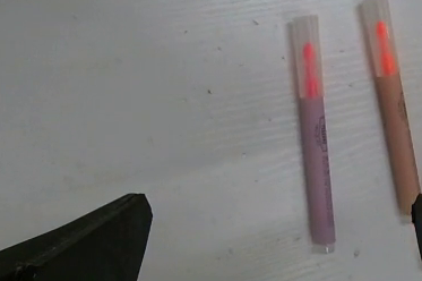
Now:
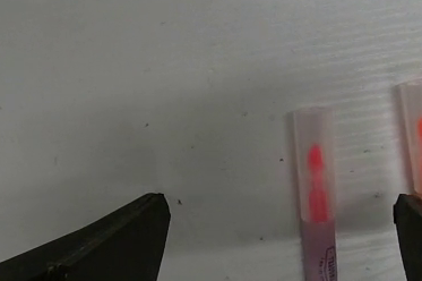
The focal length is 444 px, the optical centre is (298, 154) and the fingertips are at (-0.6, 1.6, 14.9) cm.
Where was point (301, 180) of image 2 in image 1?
[298, 70]
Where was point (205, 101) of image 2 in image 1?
[228, 14]
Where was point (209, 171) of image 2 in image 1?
[231, 66]
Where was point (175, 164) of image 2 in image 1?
[206, 61]
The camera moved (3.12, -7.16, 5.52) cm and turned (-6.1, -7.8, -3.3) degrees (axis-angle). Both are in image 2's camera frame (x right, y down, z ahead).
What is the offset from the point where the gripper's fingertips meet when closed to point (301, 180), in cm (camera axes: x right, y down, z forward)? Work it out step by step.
Same point in image 1: (298, 70)
Lens distortion: small
Corrected for the turn = (298, 70) rotated by (6.1, 7.8, 3.3) degrees = (366, 21)
Disparity in y = 21 - 180 = -159 px
Pixels from centre = 21 - 154 = -133 px
Depth = (focal length · move down - pixels from centre · move ahead) / disparity = (444 · (-7.16) - (-133) · 5.52) / (-159) = (-3179.04 - (-734.16)) / (-159) = -2444.88 / (-159) = 15.4 cm
Right of the camera = (x - centre x) · depth / focal length = (301 - 298) · 15.4 / 444 = 0.1 cm
Down from the camera = (y - centre y) · depth / focal length = (180 - 154) · 15.4 / 444 = 0.9 cm
From the fingertips = (right, down, depth) - fingertips = (0.1, 0.9, 15.4) - (-0.6, 1.6, 14.9) = (0.7, -0.7, 0.5) cm
Would the fingertips close on that exact spot? maybe
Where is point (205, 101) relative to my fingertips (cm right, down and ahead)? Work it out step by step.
Same point in image 1: (228, 14)
Lens distortion: small
Corrected for the turn = (228, 14) rotated by (6.1, 7.8, 3.3) degrees = (297, -40)
Disparity in y = -40 - 101 = -141 px
Pixels from centre = -40 - 154 = -194 px
Depth = (focal length · move down - pixels from centre · move ahead) / disparity = (444 · (-7.16) - (-194) · 5.52) / (-141) = (-3179.04 - (-1070.88)) / (-141) = -2108.16 / (-141) = 15.0 cm
Right of the camera = (x - centre x) · depth / focal length = (205 - 298) · 15.0 / 444 = -3.1 cm
Down from the camera = (y - centre y) · depth / focal length = (101 - 154) · 15.0 / 444 = -1.8 cm
From the fingertips = (right, down, depth) - fingertips = (-3.1, -1.8, 15.0) - (-0.6, 1.6, 14.9) = (-2.5, -3.4, 0.1) cm
Would the fingertips close on that exact spot? no
